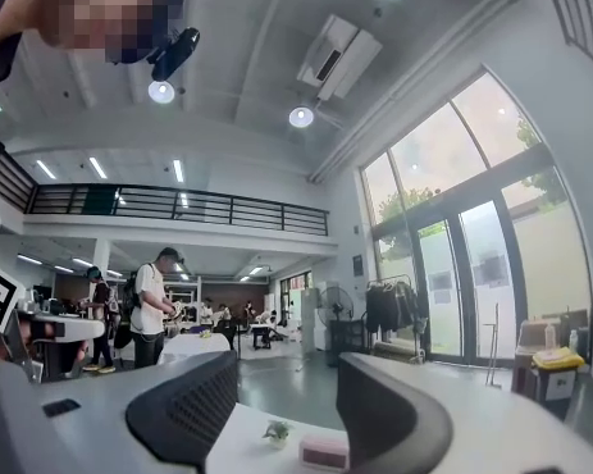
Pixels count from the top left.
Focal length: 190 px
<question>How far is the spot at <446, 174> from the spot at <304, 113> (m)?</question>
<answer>3.005</answer>
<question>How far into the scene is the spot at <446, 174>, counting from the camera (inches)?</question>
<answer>113.2</answer>
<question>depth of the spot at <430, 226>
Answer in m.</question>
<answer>3.100</answer>
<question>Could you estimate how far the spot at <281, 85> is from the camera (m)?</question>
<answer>4.097</answer>
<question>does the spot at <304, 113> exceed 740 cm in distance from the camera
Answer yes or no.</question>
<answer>no</answer>
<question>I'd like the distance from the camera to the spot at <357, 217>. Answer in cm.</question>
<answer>439.4</answer>
